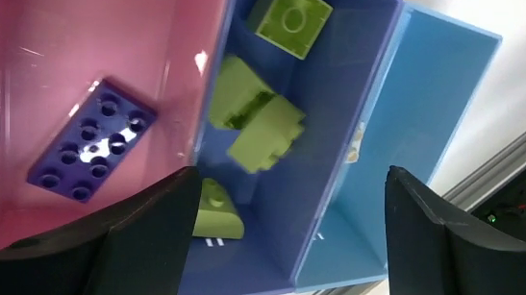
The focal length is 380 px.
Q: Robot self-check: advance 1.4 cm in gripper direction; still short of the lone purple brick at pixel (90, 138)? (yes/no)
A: yes
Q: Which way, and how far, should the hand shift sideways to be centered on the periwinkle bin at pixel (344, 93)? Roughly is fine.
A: right by 3 cm
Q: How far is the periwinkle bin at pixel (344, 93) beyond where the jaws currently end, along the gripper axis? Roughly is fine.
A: 5 cm
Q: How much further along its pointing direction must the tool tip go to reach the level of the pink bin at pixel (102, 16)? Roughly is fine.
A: 7 cm
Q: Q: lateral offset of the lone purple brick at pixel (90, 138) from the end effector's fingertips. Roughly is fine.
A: left by 9 cm
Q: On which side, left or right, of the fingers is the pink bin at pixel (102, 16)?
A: left
